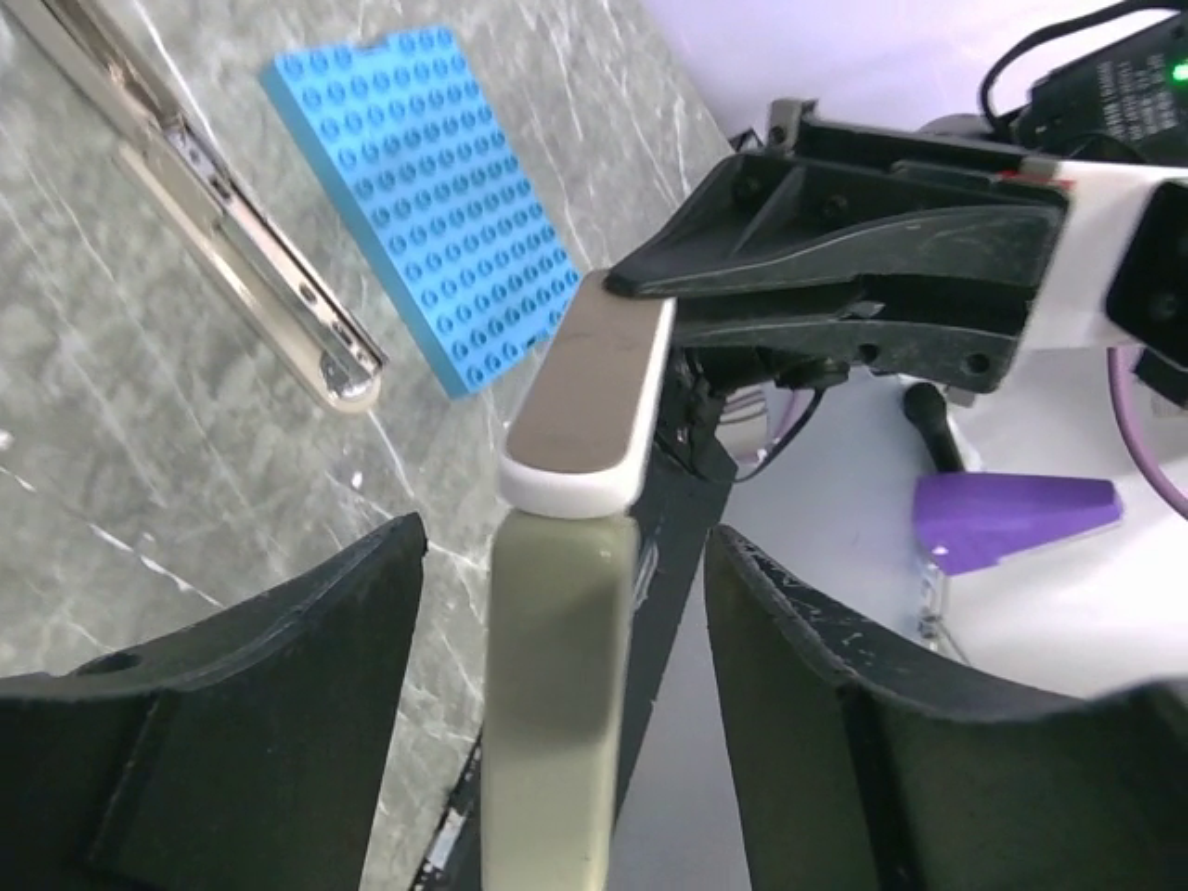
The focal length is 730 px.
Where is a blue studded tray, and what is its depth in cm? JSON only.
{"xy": [427, 205], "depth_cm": 39.6}
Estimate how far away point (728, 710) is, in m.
0.123
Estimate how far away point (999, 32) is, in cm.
59.7
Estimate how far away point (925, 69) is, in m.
0.637
